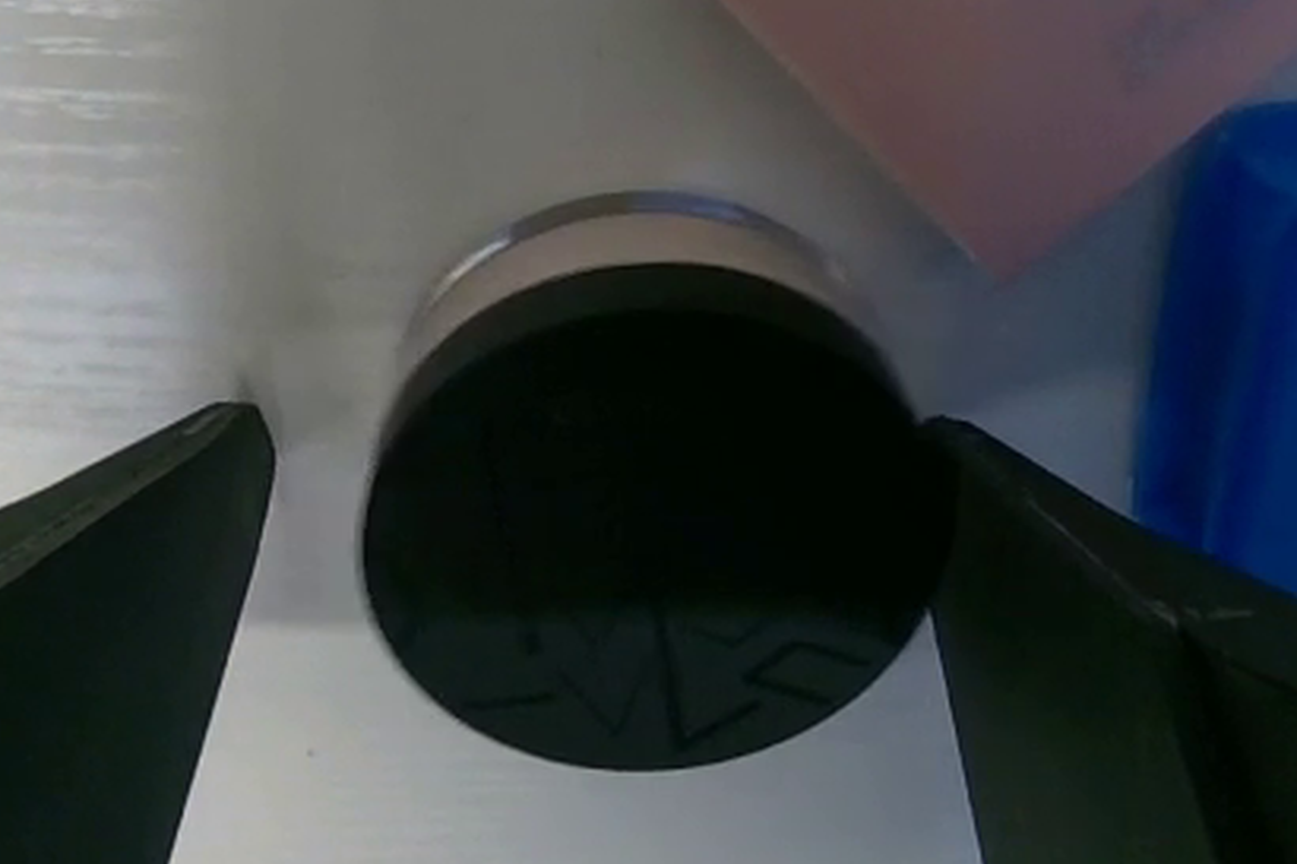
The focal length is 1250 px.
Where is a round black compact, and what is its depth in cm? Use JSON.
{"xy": [650, 542], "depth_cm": 13.2}
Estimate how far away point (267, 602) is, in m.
0.166
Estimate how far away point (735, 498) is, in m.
0.130
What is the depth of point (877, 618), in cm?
13.9
